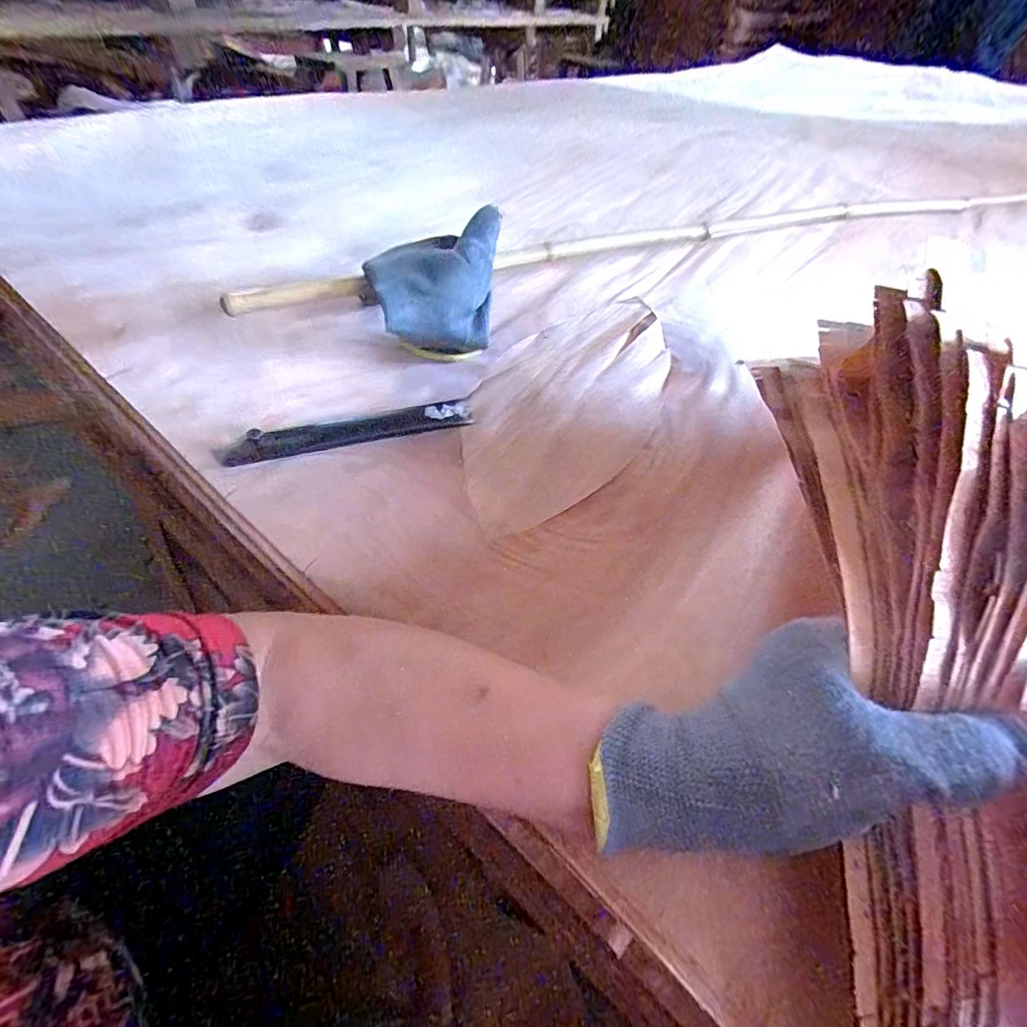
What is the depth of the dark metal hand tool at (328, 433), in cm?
33.4
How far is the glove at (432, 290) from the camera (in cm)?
37.2
